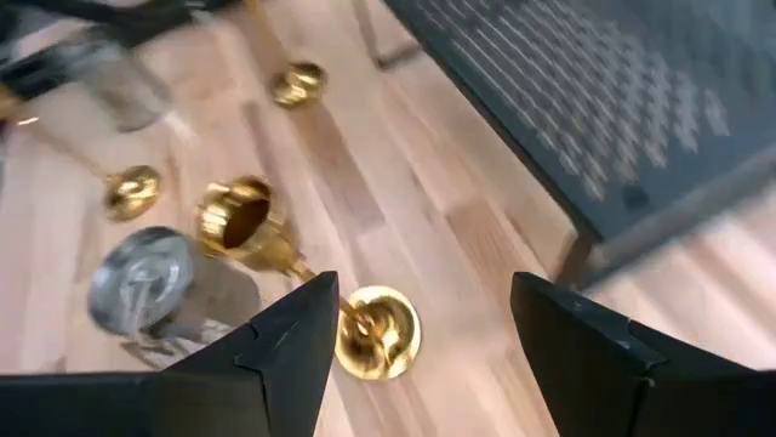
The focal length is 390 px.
If this photo were flipped vertically, would the brass candlestick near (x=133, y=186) appear on the left or right side of the gripper?
Left
Mirror this picture across its vertical midline: is the brass candlestick now left or right of centre?
Right
